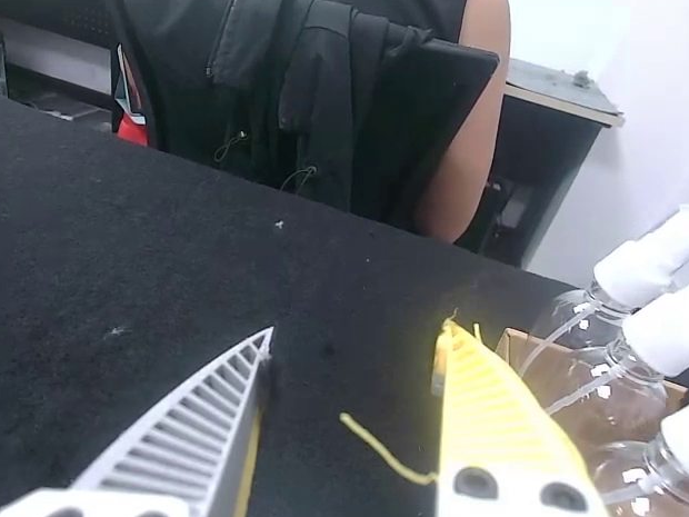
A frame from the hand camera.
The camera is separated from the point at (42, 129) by 0.451 m.
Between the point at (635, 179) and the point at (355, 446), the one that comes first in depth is the point at (355, 446).
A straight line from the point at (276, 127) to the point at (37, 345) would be 0.330 m long.
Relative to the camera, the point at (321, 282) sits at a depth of 0.360 m.
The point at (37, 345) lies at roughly 0.257 m from the camera.
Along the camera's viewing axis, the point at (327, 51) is 0.490 m out.
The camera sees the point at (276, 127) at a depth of 0.519 m.
